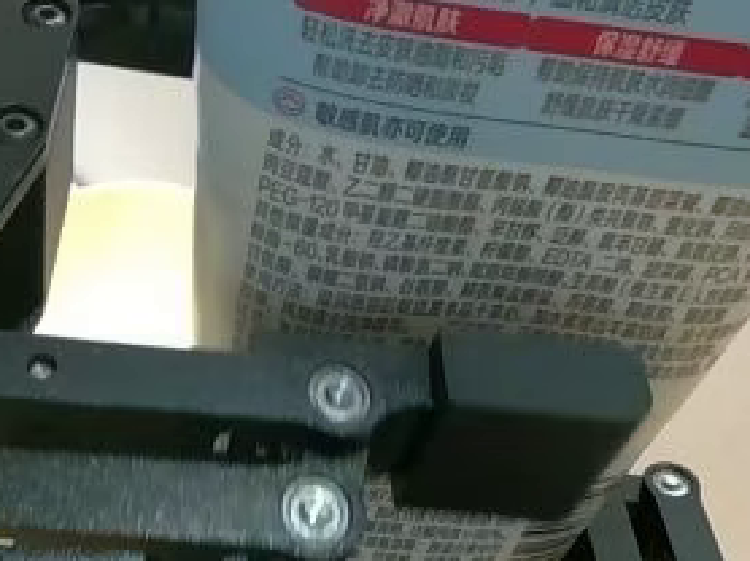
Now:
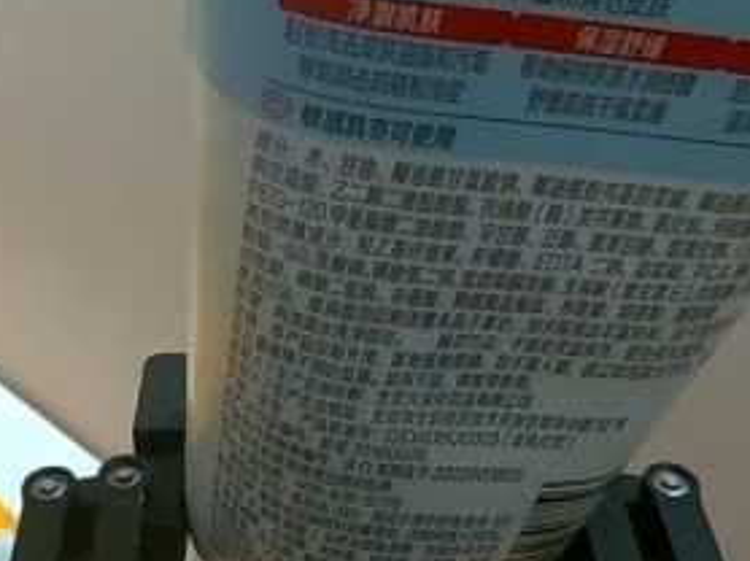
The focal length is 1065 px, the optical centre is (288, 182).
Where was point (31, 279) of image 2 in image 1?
out of view
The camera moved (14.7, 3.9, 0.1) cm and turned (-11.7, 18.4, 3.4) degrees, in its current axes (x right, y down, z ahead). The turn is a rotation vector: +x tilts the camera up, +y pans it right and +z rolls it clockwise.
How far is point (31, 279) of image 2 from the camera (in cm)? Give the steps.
Same point in image 1: out of view, so can't triangulate
Depth ~ 44.8 cm
